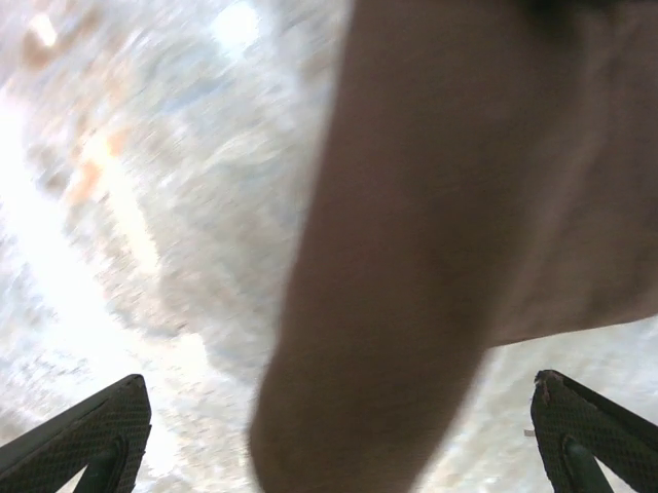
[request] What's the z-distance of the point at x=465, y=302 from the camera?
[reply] Roughly 18.1cm.
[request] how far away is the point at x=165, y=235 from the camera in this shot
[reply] Around 15.9cm.
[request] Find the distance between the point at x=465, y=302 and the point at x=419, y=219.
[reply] Somewhere around 4.3cm.
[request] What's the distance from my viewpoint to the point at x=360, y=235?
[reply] 17.2cm, roughly.
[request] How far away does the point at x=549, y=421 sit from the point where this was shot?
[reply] It's roughly 8.7cm from the lens.
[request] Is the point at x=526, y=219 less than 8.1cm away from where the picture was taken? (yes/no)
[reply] no
